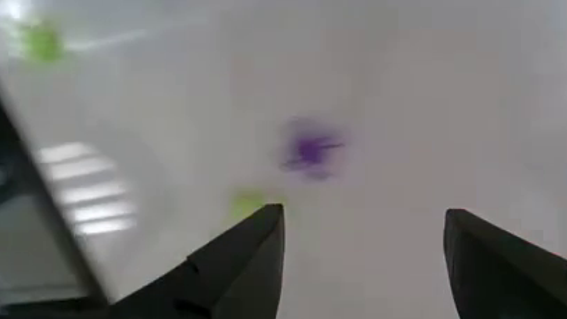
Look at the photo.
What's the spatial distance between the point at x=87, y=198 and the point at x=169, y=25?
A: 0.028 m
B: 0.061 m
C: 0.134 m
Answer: C
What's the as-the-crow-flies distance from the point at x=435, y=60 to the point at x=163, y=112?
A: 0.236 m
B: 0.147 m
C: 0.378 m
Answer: B
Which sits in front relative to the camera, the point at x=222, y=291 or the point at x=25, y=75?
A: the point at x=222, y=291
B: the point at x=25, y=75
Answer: A
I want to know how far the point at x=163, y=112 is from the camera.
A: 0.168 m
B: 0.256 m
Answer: B
